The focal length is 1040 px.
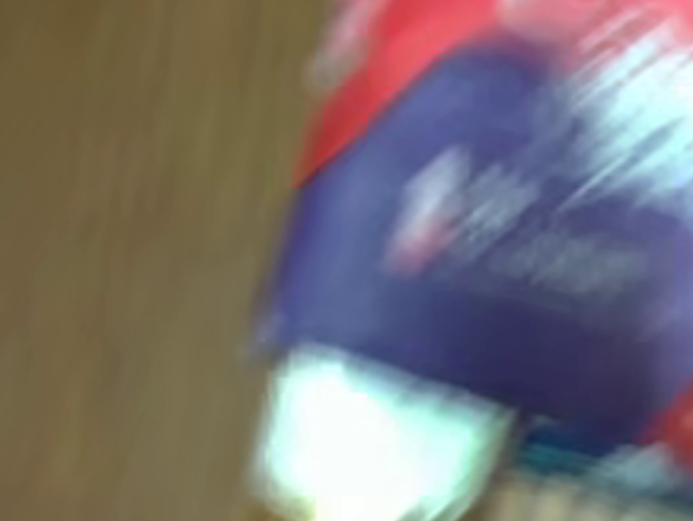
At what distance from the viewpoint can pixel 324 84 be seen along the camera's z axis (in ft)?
0.934

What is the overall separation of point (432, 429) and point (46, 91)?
16.0 centimetres

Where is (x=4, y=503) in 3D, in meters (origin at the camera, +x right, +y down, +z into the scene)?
(-0.095, 0.070, 0.325)

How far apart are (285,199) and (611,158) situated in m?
0.133

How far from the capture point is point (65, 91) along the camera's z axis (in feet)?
1.034

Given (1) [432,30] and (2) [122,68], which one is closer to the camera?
(1) [432,30]

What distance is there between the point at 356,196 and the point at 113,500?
0.530 feet

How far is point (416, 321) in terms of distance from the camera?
185 mm

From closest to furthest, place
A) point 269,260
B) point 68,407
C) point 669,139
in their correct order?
point 669,139 < point 269,260 < point 68,407

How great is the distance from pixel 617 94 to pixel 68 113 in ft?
0.626

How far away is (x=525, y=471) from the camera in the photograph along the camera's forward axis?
0.263m

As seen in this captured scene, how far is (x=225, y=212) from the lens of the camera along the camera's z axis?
0.296 meters

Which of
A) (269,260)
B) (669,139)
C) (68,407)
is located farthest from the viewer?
(68,407)

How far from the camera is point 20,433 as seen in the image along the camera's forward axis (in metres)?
0.322

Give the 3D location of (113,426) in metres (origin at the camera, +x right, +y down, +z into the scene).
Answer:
(-0.063, 0.047, 0.310)

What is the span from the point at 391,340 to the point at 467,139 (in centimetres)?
3.8

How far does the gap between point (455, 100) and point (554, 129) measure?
18 millimetres

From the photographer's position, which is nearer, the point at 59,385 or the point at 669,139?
the point at 669,139

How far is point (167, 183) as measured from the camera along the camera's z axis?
303 mm

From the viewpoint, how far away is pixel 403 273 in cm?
18.4

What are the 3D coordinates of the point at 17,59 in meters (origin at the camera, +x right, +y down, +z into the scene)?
(-0.091, -0.058, 0.321)

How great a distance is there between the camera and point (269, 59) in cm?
29.0
